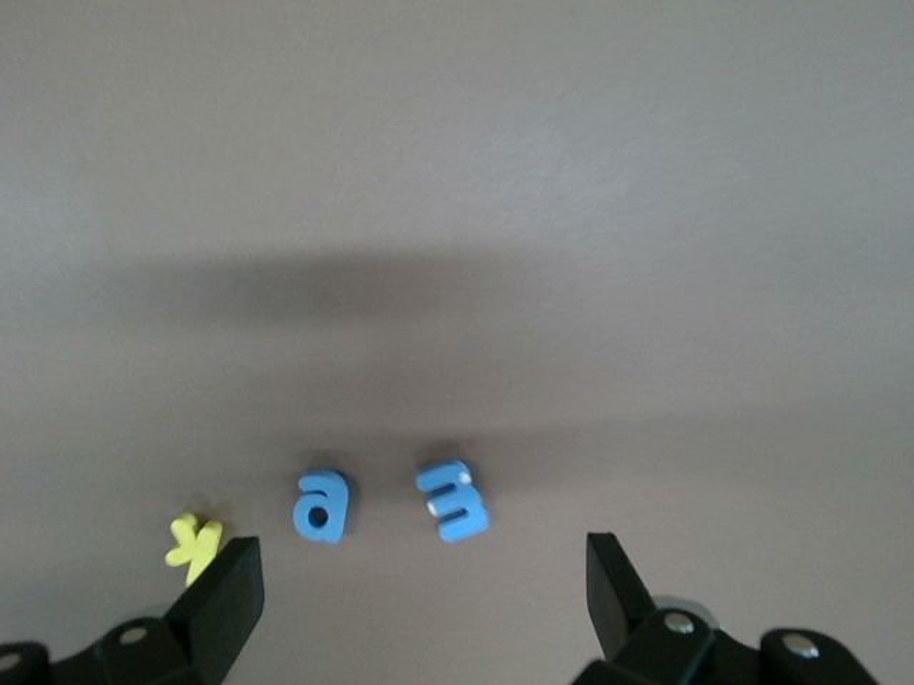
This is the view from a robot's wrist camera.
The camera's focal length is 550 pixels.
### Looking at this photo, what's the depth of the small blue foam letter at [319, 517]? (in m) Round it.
It's 0.27 m away.

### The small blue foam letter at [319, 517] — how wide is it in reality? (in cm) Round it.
roughly 2 cm

